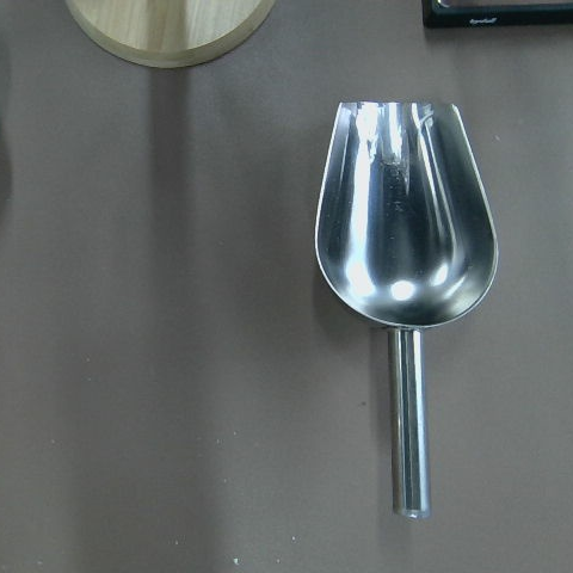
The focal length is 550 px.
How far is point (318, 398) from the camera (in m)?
0.34
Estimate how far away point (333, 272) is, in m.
0.30
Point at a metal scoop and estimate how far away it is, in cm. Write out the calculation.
Position in the image: (405, 246)
Edge pixels: (406, 103), (406, 516)
Apparent size = 516 - 103 = 413 px
True size ~ 23.5 cm
Distance = focal length * true size / apparent size = 550 * 23.5 / 413 = 31.3 cm
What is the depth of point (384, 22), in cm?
35.5
